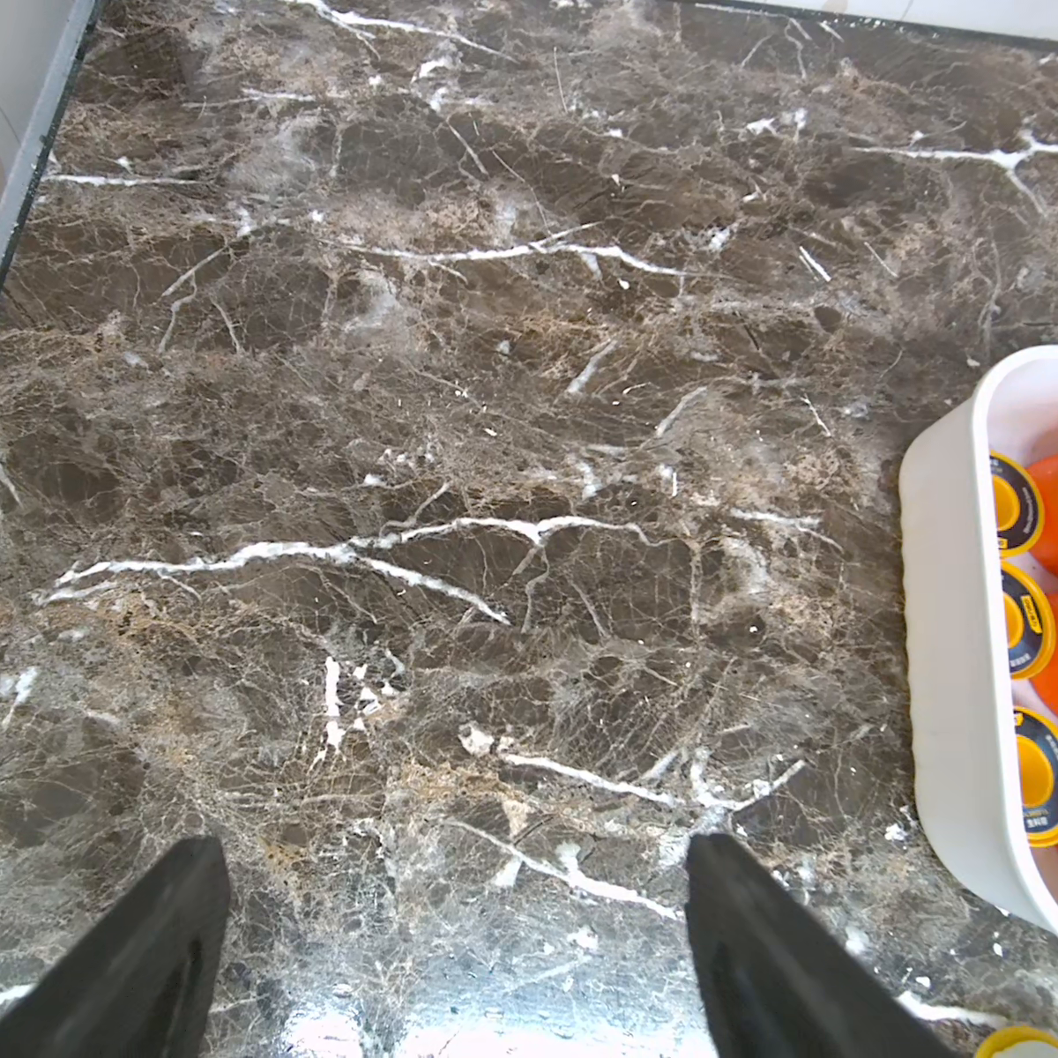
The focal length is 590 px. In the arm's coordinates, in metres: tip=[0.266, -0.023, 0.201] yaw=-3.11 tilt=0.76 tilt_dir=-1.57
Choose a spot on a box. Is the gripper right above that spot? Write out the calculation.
Box: at (941, 640)
Spot straight below the gripper: (438, 768)
Error right in the image ≈ 0.231 m
Error up in the image ≈ 0.054 m
Image right, in the arm's axes = (cos(yaw), sin(yaw)) = (cos(-3.11), sin(-3.11)) = (-1.000, -0.032)
Image up, in the arm's axes = (-sin(yaw), cos(yaw)) = (0.032, -1.000)
Move = error right × image right + error up × image up = 0.231 × (-1.000, -0.032) + 0.054 × (0.032, -1.000) = (-0.229, -0.061) m
Goal = tip + move = (0.266, -0.023) + (-0.229, -0.061) = (0.037, -0.084) m
Length of the move = √((-0.229)² + (-0.061)²) = 0.237 m
Lined up (within 0.02 m)? 0.237 ≥ 0.02, so no
